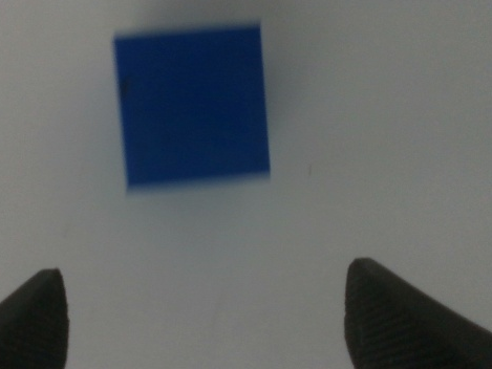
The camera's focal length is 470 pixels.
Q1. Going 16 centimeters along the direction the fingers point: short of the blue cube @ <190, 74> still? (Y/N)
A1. N

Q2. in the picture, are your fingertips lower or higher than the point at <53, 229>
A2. lower

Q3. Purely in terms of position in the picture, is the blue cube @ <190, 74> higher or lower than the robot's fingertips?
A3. higher

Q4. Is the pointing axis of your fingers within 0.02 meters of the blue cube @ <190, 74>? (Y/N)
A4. N

